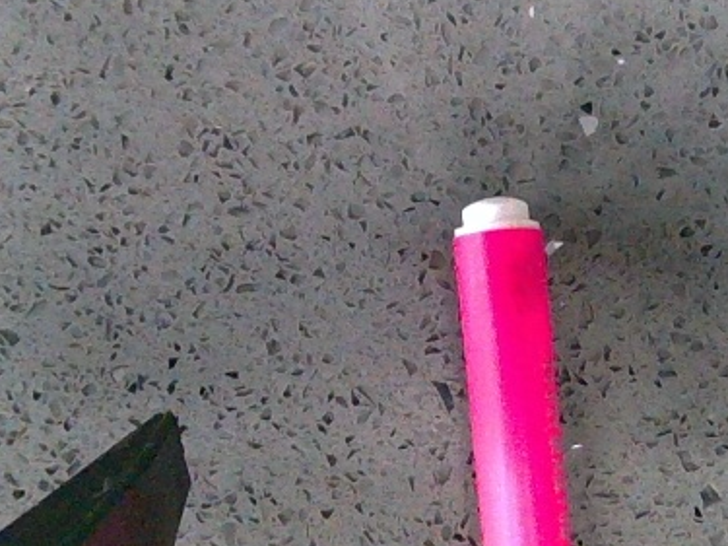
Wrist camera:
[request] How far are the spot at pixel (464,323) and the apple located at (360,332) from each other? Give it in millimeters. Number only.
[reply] not in view
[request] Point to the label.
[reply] no label in view
[request] What distance separates the spot at pixel (408,65) from the camera? Give it in millimeters. Number only.
[reply] 145
[request] Tell me the distance from the camera to the spot at pixel (228,123). Give it in millimeters. Number only.
[reply] 150
[request] Can you see the bright pink marker? Return a boolean.
[reply] true
